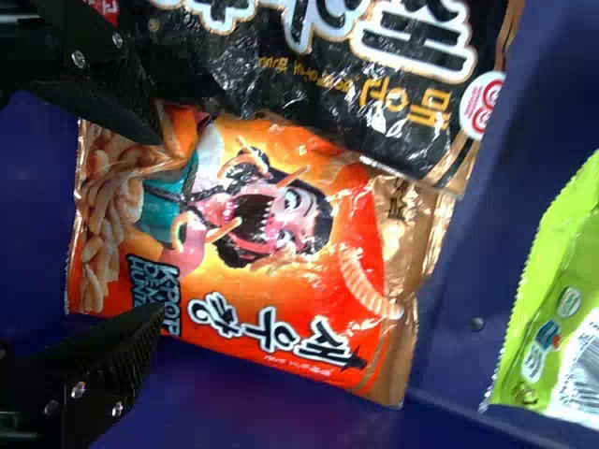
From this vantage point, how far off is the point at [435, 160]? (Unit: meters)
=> Approximately 0.155 m.
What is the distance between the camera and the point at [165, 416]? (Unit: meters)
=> Approximately 0.179 m.
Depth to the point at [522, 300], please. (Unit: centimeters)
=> Approximately 15.7 cm.
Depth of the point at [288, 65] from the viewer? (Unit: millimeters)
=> Approximately 151 mm.
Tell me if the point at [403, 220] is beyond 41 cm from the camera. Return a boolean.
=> False
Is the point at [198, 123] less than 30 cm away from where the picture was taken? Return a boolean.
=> True
